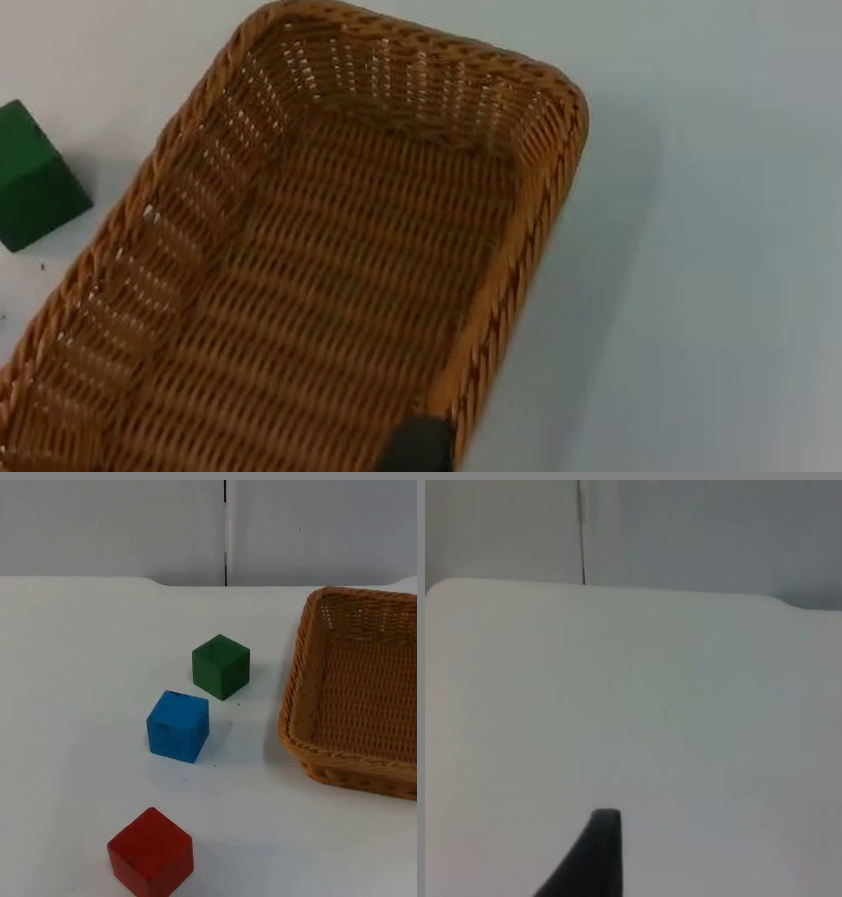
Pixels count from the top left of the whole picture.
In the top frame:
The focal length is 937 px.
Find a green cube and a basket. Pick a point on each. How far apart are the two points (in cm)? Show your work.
Green cube: pixel (34, 195), depth ≈ 48.5 cm
Basket: pixel (535, 228), depth ≈ 44.2 cm
Gap in the image plane ≈ 25.5 cm
Depth gap = 48.5 - 44.2 = 4.3 cm
Straight-line distance = sqrt(gap in the image plane^2 + depth gap^2) = sqrt(25.5^2 + 4.3^2) = 25.9 cm
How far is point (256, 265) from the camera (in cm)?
48.9
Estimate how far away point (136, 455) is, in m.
0.436
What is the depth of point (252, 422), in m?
0.445
